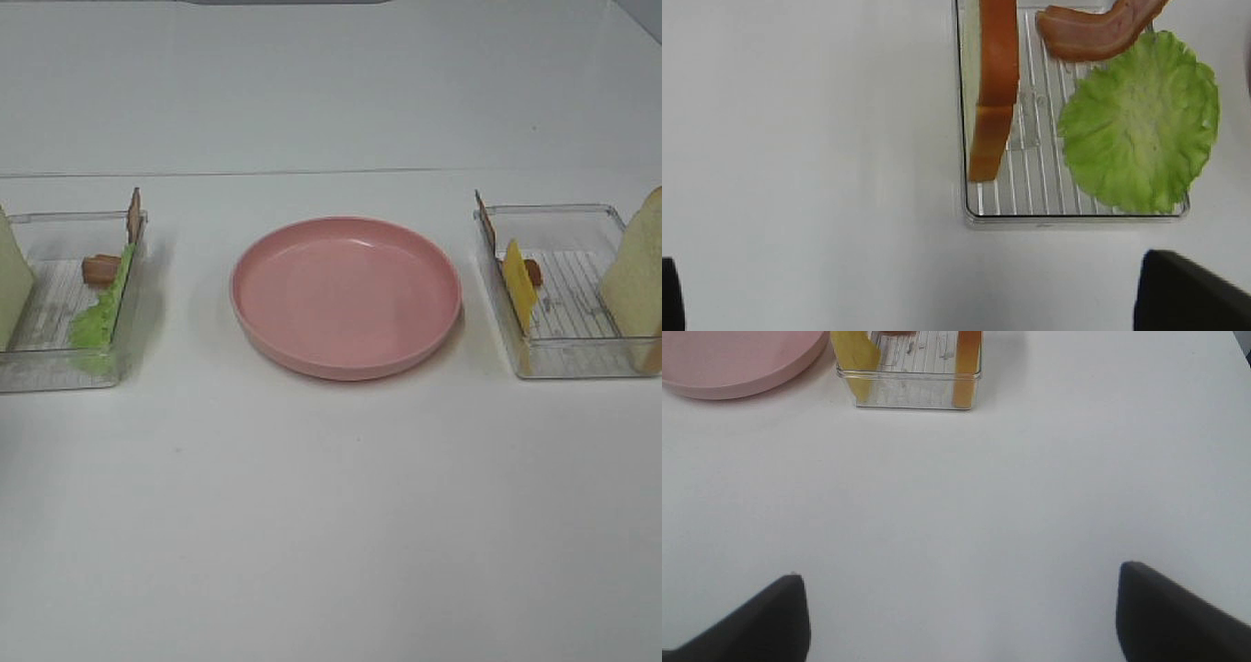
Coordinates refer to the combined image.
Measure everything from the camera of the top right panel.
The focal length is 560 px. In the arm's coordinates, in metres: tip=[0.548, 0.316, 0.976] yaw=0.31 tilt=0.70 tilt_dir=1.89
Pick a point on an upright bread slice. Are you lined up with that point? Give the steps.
Upright bread slice: pixel (988, 56)
Where the gripper would land if it went straight down: (901, 326)
Error right in the image ≈ 0.041 m
Error up in the image ≈ 0.125 m
Image right, in the arm's axes = (cos(yaw), sin(yaw)) = (cos(0.31), sin(0.31)) = (0.952, 0.305)
Image up, in the arm's axes = (-sin(yaw), cos(yaw)) = (-0.305, 0.952)
Move = error right × image right + error up × image up = 0.041 × (0.952, 0.305) + 0.125 × (-0.305, 0.952) = (0.001, 0.132) m
Goal = tip + move = (0.548, 0.316) + (0.001, 0.132) = (0.549, 0.448) m
Length of the move = √(0.001² + 0.132²) = 0.132 m
Lined up (within 0.02 m)? 0.132 ≥ 0.02, so no
